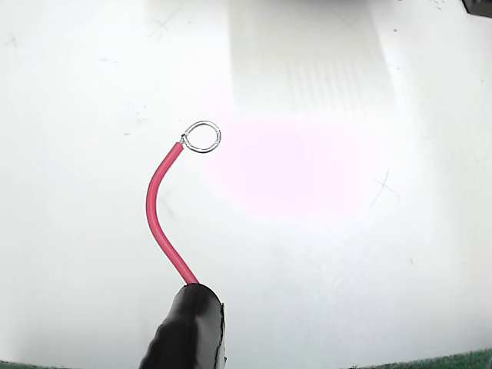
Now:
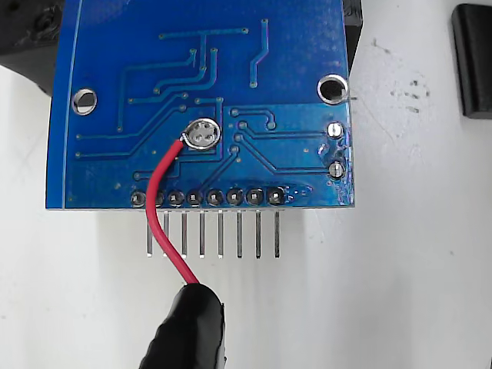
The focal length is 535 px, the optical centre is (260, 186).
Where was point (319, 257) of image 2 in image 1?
[397, 76]
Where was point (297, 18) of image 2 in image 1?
out of view
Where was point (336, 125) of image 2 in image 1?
out of view
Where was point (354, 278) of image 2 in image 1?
[423, 89]
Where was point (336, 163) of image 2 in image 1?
out of view
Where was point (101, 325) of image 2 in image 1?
[232, 124]
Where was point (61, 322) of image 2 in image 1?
[193, 126]
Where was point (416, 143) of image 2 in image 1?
[442, 23]
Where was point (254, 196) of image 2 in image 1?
out of view
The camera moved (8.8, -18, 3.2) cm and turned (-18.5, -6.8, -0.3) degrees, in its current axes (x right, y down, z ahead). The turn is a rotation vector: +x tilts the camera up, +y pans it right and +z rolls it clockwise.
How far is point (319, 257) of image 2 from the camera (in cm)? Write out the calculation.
Match in image 1: (397, 76)
Lens distortion: too large to triangulate
Depth: about 21.3 cm
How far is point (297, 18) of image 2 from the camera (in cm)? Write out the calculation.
Match in image 1: out of view, so can't triangulate
Depth: about 14.5 cm
